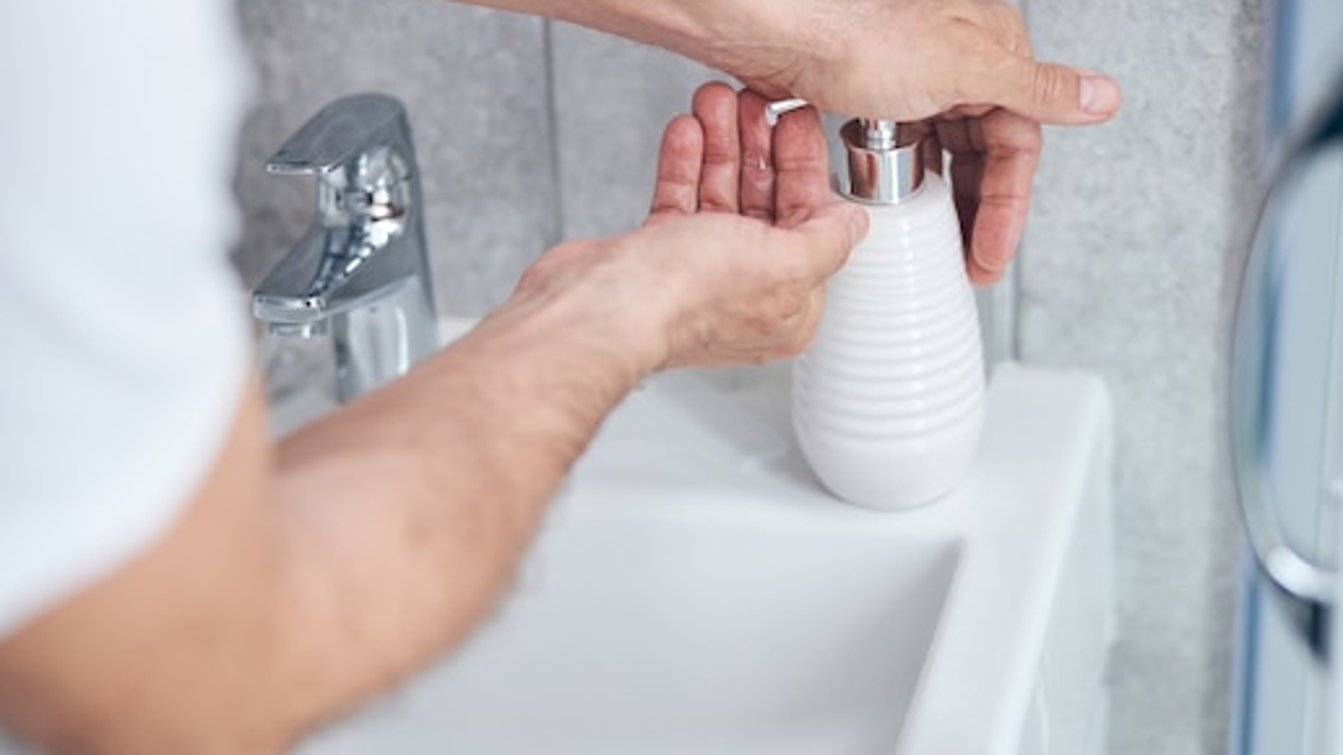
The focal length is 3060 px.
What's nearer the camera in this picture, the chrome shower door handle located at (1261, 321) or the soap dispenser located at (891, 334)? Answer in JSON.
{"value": "chrome shower door handle"}

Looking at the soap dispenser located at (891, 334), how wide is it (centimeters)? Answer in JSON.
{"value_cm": 6.6}

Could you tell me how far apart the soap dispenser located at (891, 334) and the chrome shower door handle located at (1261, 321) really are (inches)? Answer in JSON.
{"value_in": 11.8}

